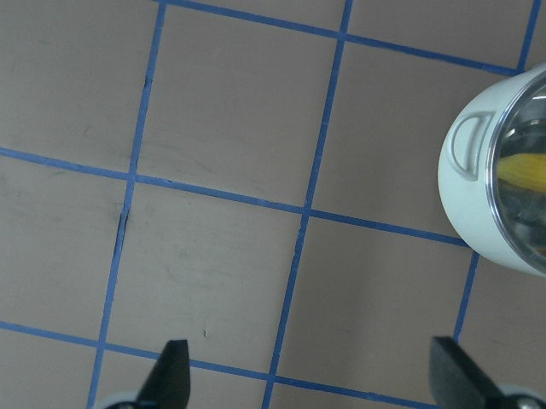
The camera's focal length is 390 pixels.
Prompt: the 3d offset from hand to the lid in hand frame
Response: Travel 277 mm to the right, 42 mm up and 318 mm forward.

